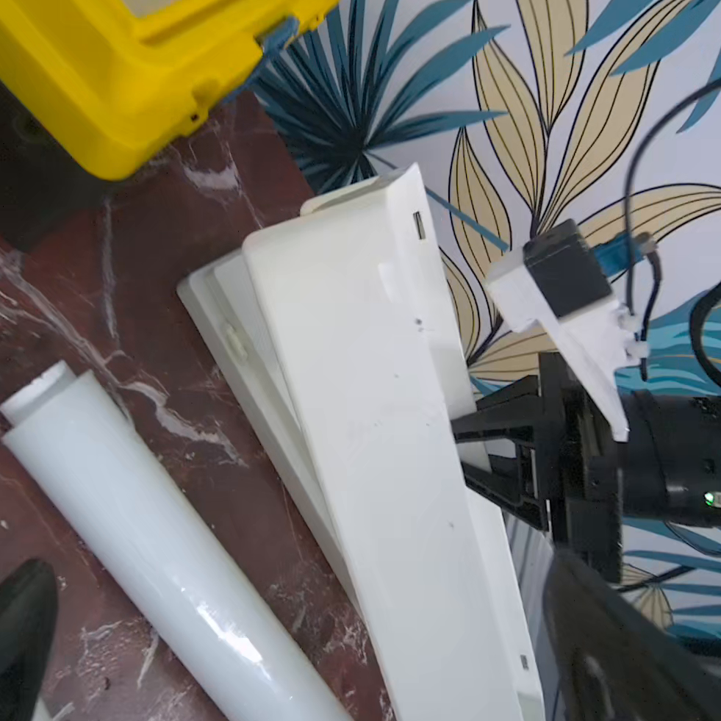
- Find the left/right offset of the roll at pixel (76, 445) relative to the tips of the gripper.
a: 11.6 centimetres to the left b: 11.6 centimetres to the right
- a
- The roll at pixel (76, 445): still ahead of the fingertips after they advance 10 centimetres in the direction they face?
a: Yes b: No
- a
